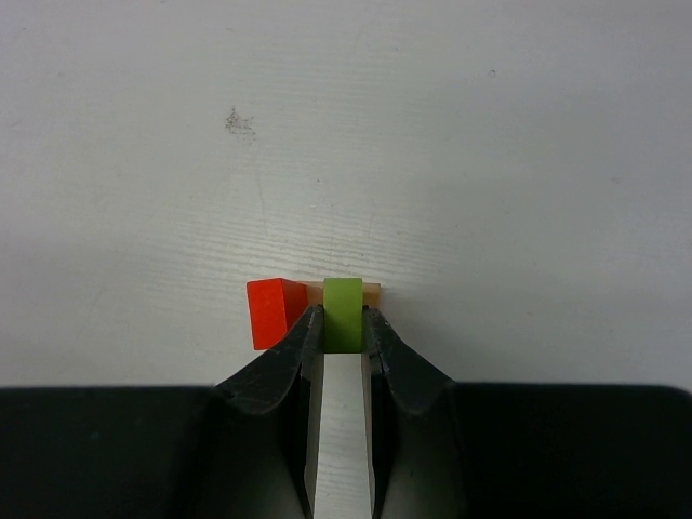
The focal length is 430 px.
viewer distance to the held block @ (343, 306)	5.7 in
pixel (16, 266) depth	9.3 in
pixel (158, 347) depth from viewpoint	8.9 in
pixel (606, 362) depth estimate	8.1 in
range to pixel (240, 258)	8.9 in
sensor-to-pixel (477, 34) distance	9.0 in
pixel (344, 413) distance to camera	8.4 in
